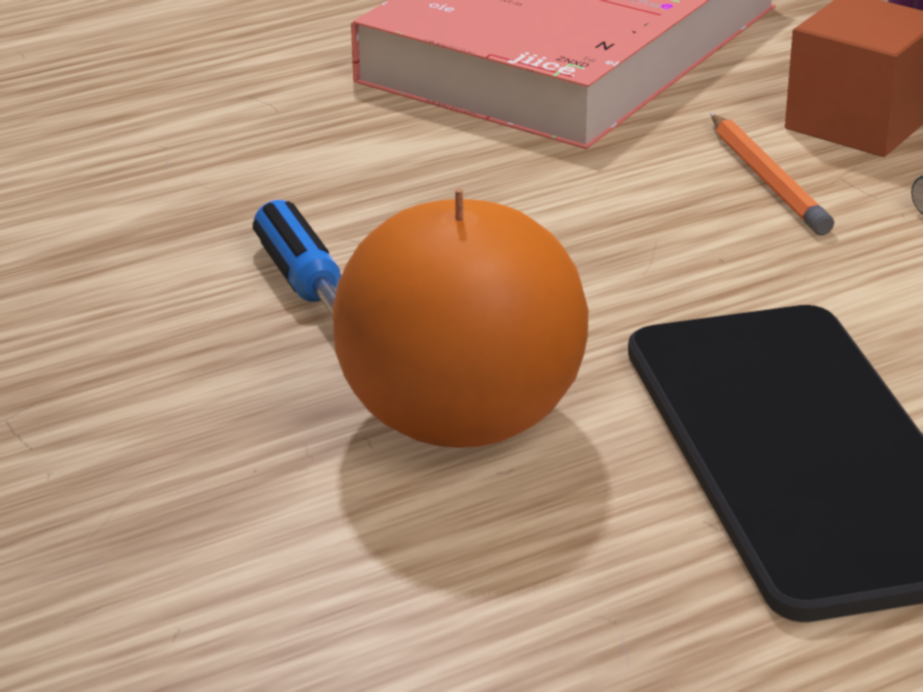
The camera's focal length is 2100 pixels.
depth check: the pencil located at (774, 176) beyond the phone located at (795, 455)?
yep
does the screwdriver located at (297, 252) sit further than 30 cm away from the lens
yep
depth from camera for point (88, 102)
90.2 cm
